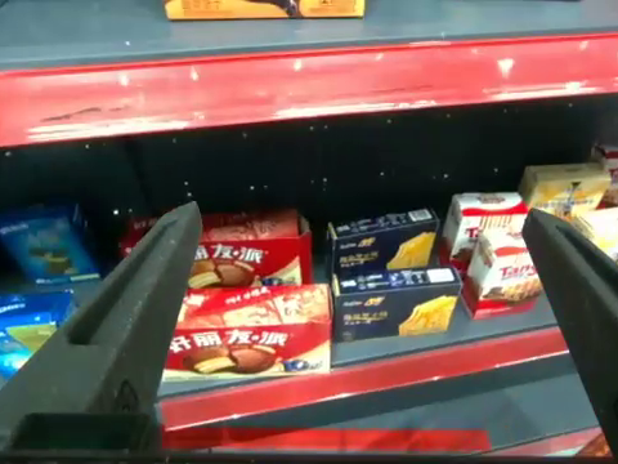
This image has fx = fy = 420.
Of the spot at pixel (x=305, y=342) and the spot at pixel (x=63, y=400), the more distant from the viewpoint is the spot at pixel (x=305, y=342).
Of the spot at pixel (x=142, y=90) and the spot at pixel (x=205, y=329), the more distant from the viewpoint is the spot at pixel (x=205, y=329).
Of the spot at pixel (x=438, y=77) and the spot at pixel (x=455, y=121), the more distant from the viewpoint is the spot at pixel (x=455, y=121).
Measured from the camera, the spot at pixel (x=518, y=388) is 94.7cm away.
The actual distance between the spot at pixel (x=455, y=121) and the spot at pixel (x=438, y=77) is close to 40.6cm.
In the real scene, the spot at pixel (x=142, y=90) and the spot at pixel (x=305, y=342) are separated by 34.5cm, point to point.
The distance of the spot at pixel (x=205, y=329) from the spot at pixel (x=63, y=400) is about 42.2cm.
